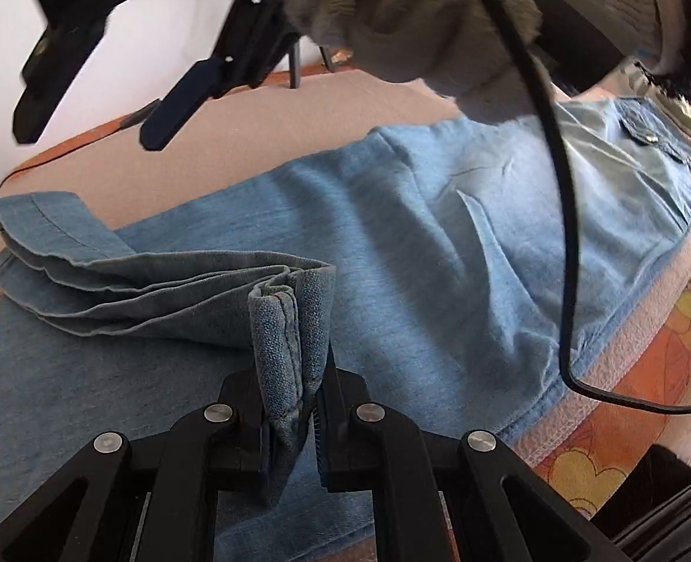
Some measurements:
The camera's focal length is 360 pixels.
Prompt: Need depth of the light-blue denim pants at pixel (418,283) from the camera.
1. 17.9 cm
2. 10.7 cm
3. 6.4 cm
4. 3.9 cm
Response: 1

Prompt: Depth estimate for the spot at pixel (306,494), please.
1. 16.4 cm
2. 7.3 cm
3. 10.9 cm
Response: 3

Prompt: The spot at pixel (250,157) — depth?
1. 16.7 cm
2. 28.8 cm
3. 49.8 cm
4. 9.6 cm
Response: 2

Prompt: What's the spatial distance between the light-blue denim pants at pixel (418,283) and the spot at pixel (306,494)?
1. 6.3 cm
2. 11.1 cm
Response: 2

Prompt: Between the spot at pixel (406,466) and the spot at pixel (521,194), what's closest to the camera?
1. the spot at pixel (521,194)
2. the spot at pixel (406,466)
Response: 2

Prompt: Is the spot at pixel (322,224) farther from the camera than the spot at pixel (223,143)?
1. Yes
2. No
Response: 2

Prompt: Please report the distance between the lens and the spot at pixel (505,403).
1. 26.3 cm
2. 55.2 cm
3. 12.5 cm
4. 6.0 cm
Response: 3

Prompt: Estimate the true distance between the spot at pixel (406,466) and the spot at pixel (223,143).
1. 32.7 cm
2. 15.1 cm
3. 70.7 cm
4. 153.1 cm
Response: 1

